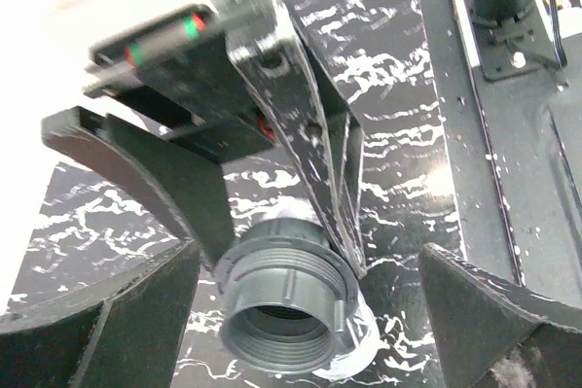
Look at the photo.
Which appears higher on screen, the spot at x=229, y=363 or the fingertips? the fingertips
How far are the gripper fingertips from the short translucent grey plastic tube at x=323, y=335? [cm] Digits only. 4.6
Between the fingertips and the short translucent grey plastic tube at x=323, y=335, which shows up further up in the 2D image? the fingertips
